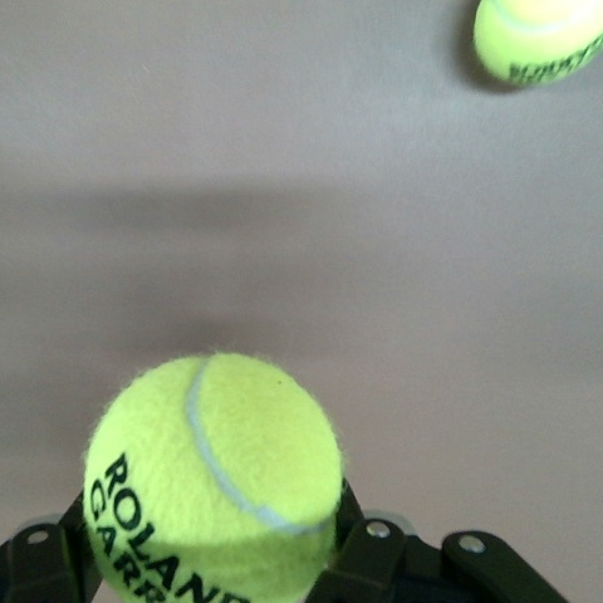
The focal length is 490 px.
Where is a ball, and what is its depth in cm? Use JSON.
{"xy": [212, 493], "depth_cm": 10.0}
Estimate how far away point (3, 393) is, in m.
0.414
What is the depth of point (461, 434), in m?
0.363
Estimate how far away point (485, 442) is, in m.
0.362
